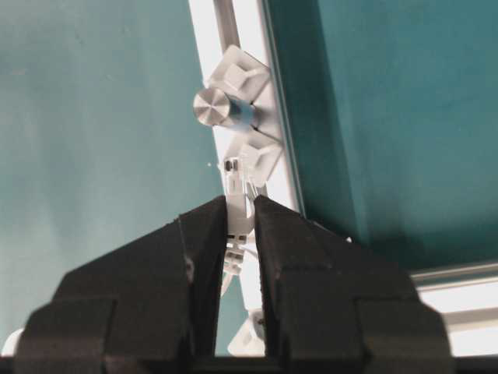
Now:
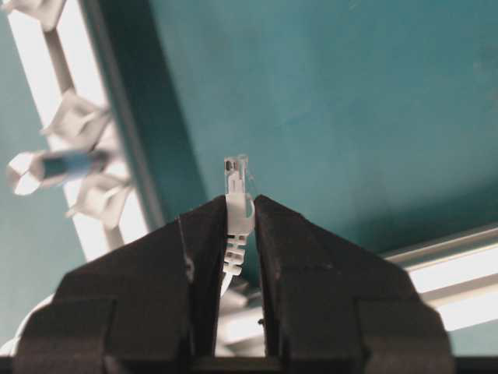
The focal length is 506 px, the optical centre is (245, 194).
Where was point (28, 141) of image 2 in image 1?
[171, 102]
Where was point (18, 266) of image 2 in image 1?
[145, 225]
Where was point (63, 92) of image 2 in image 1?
[224, 49]
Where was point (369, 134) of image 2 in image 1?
out of view
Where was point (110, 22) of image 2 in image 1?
out of view
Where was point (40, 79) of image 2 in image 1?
[202, 35]
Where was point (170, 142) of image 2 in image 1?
[314, 114]
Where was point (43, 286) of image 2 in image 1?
hidden
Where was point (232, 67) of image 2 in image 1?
[388, 42]
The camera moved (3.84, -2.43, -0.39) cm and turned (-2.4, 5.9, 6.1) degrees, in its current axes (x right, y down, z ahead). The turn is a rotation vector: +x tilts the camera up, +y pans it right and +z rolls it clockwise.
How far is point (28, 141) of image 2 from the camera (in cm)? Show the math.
In image 1: (171, 102)
Lens distortion: small
With the camera's turn undone = (171, 102) rotated by (2.4, -5.9, -6.1) degrees = (105, 89)
Disparity in x = 105 − 28 = 77 px
Pixels from centre = 105 − 245 = -140 px
Depth = (focal length × move right − pixels from centre × move ahead) / disparity = (506 × 3.84 − (-140) × (-0.39)) / 77 = (1943.04 − 54.6) / 77 = 1888.44 / 77 = 24.5 cm
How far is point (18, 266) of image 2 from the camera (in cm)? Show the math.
In image 1: (145, 225)
Lens distortion: small
With the camera's turn undone = (145, 225) rotated by (2.4, -5.9, -6.1) degrees = (93, 218)
Disparity in x = 93 − 18 = 75 px
Pixels from centre = 93 − 245 = -152 px
Depth = (focal length × move right − pixels from centre × move ahead) / disparity = (506 × 3.84 − (-152) × (-0.39)) / 75 = (1943.04 − 59.28) / 75 = 1883.76 / 75 = 25.1 cm
